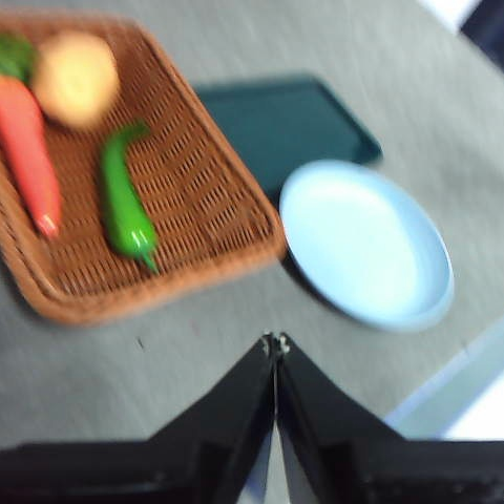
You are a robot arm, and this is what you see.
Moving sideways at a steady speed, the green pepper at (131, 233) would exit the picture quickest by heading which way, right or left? left
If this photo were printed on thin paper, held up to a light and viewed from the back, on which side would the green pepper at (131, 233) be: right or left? right
